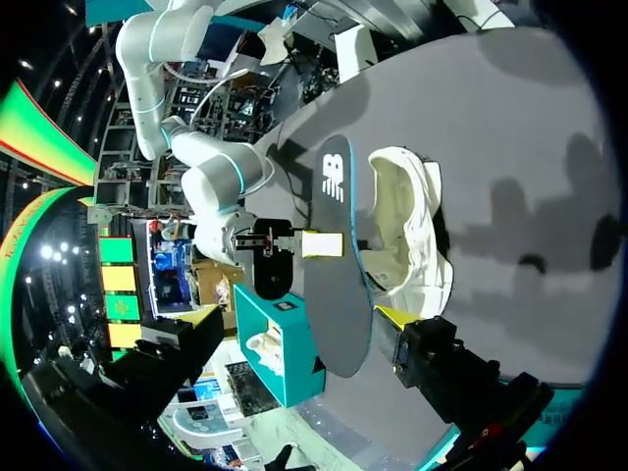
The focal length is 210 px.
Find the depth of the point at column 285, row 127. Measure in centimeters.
approximately 67.8 centimetres

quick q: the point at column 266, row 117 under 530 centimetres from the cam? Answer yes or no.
yes

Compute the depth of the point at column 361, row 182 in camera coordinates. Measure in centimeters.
approximately 42.3 centimetres

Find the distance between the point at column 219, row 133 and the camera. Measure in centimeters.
approximately 207.1 centimetres

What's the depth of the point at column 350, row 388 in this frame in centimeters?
approximately 42.9 centimetres

